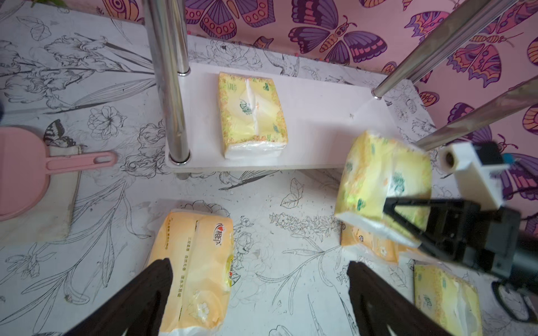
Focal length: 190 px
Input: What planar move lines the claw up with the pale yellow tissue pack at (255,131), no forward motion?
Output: It needs 0.8 centimetres left and 0.6 centimetres up.
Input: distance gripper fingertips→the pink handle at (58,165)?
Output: I estimate 34.4 centimetres.
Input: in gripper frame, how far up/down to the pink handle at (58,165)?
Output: Shift 3.5 centimetres down.
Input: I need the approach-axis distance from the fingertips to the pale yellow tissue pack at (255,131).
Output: Around 19.9 centimetres forward.
